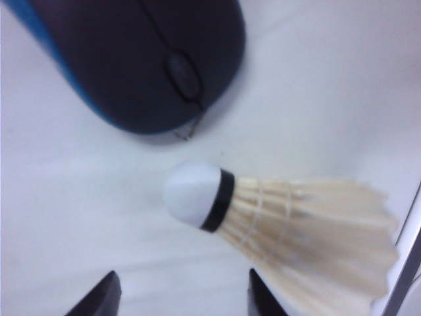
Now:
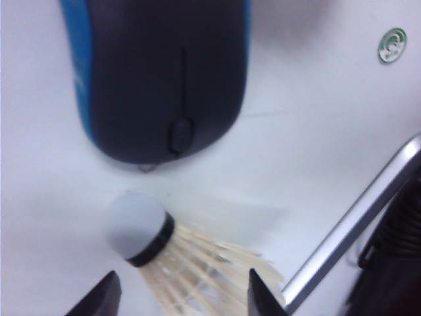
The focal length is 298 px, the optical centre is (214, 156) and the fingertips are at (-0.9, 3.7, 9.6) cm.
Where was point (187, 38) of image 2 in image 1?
out of view
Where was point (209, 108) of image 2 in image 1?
[200, 32]
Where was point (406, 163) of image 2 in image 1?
out of view
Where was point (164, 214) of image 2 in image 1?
[219, 172]
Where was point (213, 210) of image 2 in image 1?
[277, 154]
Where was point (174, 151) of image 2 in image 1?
[190, 98]
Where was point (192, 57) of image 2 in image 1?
out of view
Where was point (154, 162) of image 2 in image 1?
[183, 123]
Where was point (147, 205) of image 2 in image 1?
[198, 170]
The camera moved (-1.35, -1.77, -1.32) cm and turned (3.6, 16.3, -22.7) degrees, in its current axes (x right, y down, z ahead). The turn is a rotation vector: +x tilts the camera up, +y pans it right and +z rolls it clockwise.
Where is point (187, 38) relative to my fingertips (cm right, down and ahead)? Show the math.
Same point in image 1: out of view, so can't triangulate
Depth ≈ 7.9 cm
Right of the camera = (x − centre x) × depth / focal length = (187 − 214) × 7.9 / 298 = -0.7 cm
Down from the camera = (y − centre y) × depth / focal length = (38 − 156) × 7.9 / 298 = -3.1 cm
Offset = (right, down, depth) − fingertips = (-0.7, -3.1, 7.9) − (-0.9, 3.7, 9.6) = (0.2, -6.8, -1.7) cm
Between the fingers? no
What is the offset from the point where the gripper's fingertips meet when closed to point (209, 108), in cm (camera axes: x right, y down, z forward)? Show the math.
Same point in image 1: (200, 32)
Lens distortion: small
Corrected for the turn = (200, 32) rotated by (-3.6, -16.3, 22.7) degrees = (162, 37)
Parallax in y = 37 − 108 = -71 px
Pixels from centre = 37 − 156 = -119 px
Depth = (focal length × move down − pixels from centre × move ahead) / parallax = (298 × (-1.77) − (-119) × (-1.32)) / (-71) = (-527.46 − 157.08) / (-71) = -684.54 / (-71) = 9.6 cm
Right of the camera = (x − centre x) × depth / focal length = (209 − 214) × 9.6 / 298 = -0.2 cm
Down from the camera = (y − centre y) × depth / focal length = (108 − 156) × 9.6 / 298 = -1.5 cm
Offset = (right, down, depth) − fingertips = (-0.2, -1.5, 9.6) − (-0.9, 3.7, 9.6) = (0.7, -5.2, 0.0) cm
Between the fingers? no
